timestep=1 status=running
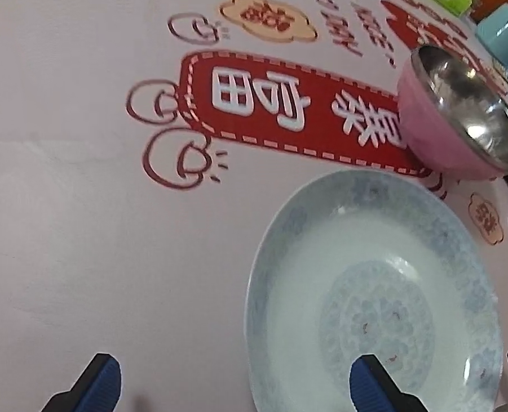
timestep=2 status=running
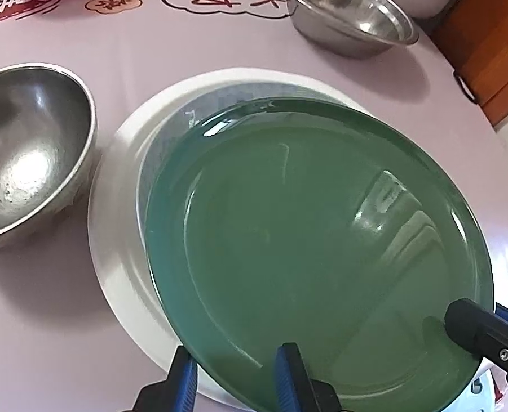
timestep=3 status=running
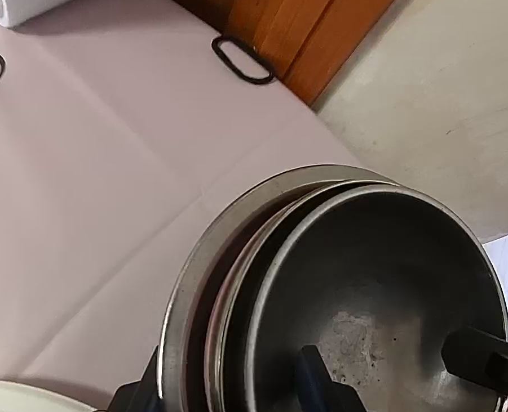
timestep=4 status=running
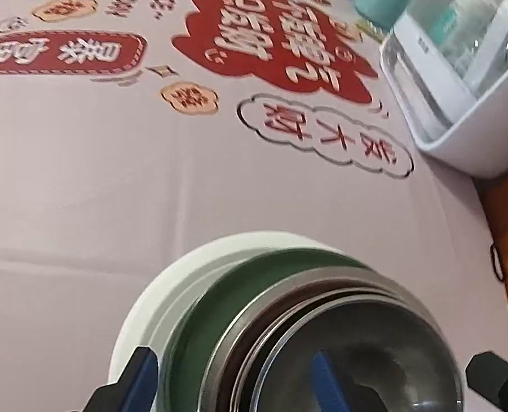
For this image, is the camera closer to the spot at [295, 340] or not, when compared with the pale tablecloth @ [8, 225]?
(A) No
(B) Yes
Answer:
B
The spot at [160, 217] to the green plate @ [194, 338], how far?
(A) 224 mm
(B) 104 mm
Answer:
B
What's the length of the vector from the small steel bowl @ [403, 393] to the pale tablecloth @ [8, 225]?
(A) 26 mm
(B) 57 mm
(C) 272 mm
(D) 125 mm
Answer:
C
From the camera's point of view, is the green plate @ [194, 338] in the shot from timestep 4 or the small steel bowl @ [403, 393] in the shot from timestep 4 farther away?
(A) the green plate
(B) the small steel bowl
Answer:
A
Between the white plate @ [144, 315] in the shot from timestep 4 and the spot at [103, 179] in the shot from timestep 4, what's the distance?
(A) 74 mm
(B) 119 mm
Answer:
B
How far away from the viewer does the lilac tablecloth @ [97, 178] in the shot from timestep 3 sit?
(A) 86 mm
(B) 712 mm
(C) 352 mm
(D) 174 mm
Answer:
D
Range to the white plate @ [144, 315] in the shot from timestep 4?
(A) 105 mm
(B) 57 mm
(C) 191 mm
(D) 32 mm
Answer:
C
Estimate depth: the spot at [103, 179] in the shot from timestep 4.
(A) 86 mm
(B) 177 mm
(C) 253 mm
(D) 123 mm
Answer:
C
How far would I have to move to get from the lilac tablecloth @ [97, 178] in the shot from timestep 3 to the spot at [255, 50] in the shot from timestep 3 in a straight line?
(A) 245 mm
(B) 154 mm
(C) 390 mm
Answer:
B
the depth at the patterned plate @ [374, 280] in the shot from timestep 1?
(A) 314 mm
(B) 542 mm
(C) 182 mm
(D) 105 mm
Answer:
C
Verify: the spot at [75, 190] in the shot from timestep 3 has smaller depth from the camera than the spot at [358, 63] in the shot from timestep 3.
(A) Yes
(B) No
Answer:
A
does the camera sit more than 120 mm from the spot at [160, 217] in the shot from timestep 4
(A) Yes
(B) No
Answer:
A
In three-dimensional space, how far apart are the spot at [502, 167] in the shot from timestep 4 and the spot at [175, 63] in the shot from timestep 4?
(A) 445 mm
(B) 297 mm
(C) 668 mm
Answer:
A
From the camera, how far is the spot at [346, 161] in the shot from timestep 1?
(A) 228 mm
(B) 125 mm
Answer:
A
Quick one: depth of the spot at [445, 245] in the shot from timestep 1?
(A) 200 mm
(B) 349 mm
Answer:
A
